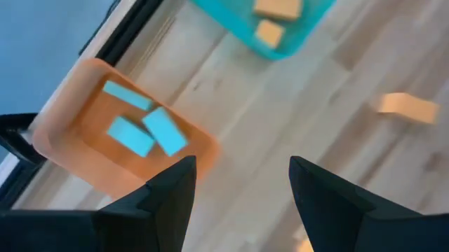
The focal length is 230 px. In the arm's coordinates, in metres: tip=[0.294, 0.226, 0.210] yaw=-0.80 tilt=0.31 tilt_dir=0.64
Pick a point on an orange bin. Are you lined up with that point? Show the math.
Orange bin: at (66, 115)
Spot straight below the gripper: (227, 135)
Offset right in the picture: about -0.204 m
Offset up in the picture: about 0.030 m
Picture right, in the arm's axes = (cos(yaw), sin(yaw)) = (cos(-0.80), sin(-0.80)) = (0.697, -0.717)
Picture up, in the arm's axes = (-sin(yaw), cos(yaw)) = (0.717, 0.697)
Move = offset right * picture right + offset up * picture up = -0.204 * (0.697, -0.717) + 0.030 * (0.717, 0.697) = (-0.121, 0.167) m
Target = tip + move = (0.294, 0.226) + (-0.121, 0.167) = (0.173, 0.393) m
Length of the move = sqrt((-0.121)^2 + 0.167^2) = 0.206 m
Lined up (within 0.02 m)? 0.206 >= 0.02, so no
